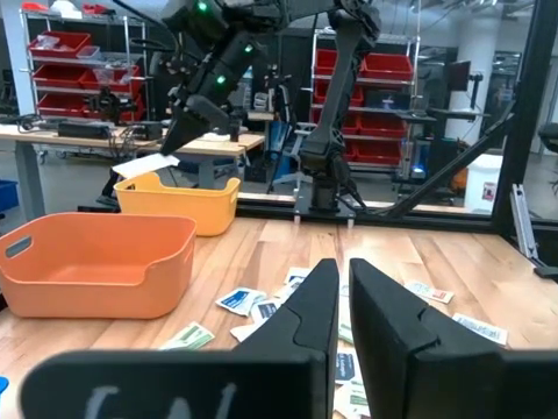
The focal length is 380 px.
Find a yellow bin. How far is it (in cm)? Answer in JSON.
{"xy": [147, 198], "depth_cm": 62.6}
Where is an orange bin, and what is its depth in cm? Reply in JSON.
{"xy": [81, 265], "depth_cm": 50.8}
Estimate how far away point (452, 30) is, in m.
4.261
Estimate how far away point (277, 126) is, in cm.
385.8
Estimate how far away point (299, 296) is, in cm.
7.9
